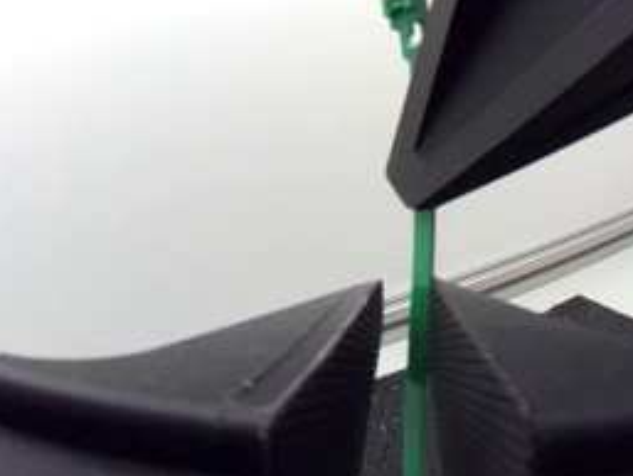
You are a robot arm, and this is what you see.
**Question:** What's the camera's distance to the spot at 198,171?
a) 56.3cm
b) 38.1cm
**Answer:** a)

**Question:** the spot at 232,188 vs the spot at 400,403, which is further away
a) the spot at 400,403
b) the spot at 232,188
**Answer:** b)

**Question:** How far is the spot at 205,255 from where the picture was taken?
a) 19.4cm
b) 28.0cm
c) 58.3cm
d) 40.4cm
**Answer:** c)

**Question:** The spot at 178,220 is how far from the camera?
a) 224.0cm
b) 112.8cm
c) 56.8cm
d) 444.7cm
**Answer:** c)

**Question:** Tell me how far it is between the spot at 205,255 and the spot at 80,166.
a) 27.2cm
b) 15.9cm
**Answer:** b)

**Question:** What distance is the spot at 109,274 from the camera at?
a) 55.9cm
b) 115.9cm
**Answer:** a)

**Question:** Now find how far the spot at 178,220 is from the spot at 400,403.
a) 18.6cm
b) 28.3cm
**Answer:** b)

